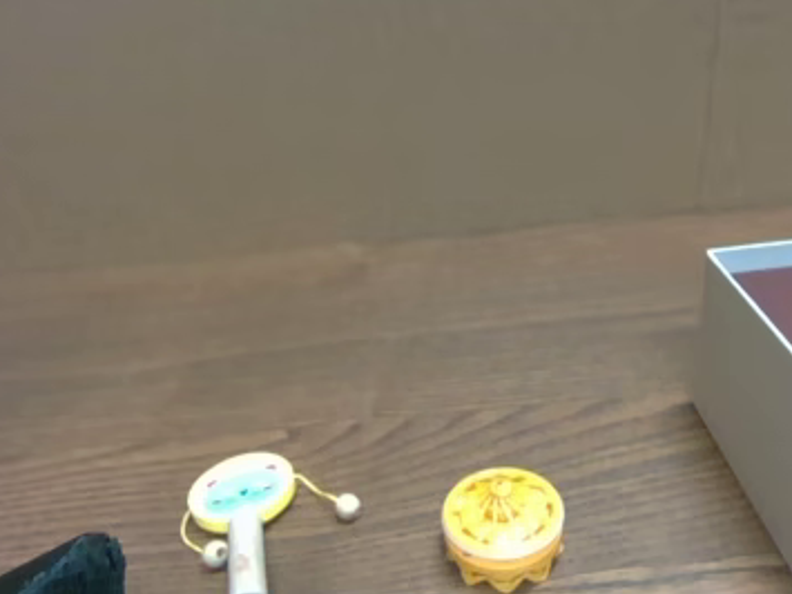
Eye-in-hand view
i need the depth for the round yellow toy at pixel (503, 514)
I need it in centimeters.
~30.5 cm
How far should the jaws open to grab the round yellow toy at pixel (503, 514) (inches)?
~1.9 in
